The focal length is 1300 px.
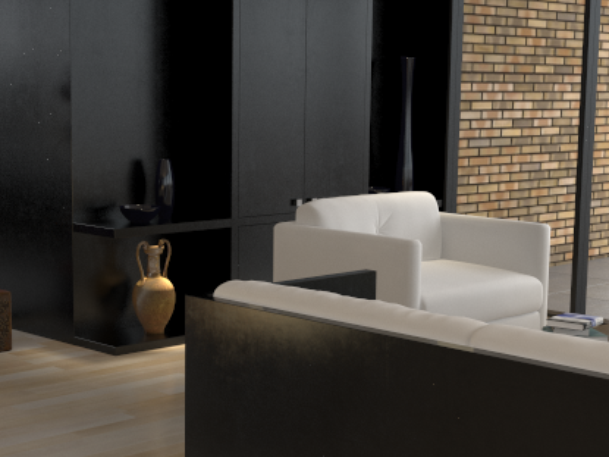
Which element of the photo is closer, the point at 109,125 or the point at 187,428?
the point at 187,428

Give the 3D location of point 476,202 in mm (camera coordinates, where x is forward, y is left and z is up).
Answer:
(8084, -1071, 163)

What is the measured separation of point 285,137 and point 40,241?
144cm

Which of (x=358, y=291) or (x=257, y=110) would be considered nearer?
(x=358, y=291)

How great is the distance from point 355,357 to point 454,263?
275 cm

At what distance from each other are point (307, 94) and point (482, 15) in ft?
4.60

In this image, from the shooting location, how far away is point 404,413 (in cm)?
328

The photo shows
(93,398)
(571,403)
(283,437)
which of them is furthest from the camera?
(93,398)

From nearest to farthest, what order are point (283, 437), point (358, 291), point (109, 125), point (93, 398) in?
point (283, 437)
point (358, 291)
point (93, 398)
point (109, 125)

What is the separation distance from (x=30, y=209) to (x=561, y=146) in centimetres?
307

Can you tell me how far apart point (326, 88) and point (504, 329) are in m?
4.32

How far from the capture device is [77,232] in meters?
6.64

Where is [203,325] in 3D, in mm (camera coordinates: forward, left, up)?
(3810, 298, -286)

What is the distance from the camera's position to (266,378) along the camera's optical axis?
363cm

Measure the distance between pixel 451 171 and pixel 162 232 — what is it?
91.8 inches

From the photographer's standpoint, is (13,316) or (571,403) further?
(13,316)

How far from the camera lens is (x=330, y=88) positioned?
24.2ft

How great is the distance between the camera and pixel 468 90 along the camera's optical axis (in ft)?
26.5

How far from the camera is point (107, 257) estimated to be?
22.3ft

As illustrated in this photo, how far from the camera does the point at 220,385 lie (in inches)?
149

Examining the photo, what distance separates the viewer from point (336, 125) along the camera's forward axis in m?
7.43

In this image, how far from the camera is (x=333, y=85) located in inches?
291

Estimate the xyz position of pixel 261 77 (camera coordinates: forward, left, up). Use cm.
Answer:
(698, 23, 81)
